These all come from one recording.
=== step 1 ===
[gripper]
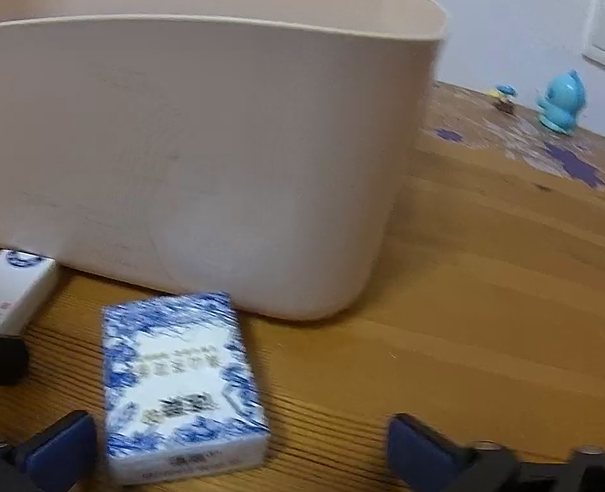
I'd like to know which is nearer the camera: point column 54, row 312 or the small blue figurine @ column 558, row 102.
point column 54, row 312
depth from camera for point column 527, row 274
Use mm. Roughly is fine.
251
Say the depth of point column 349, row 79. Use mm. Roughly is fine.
123
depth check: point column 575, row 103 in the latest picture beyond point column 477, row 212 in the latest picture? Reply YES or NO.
YES
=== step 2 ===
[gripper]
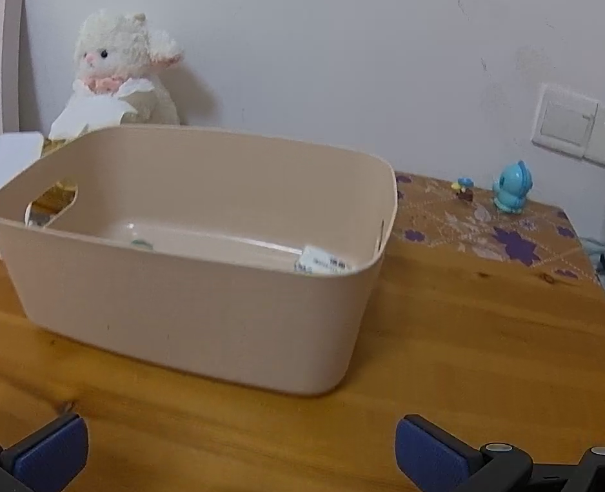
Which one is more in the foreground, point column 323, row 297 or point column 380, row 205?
point column 323, row 297
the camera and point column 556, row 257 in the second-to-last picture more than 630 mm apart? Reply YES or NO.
NO
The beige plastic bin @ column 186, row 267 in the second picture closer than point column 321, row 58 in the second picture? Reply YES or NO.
YES
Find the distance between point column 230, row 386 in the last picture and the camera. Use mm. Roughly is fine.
338
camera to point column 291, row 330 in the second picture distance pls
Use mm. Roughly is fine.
285
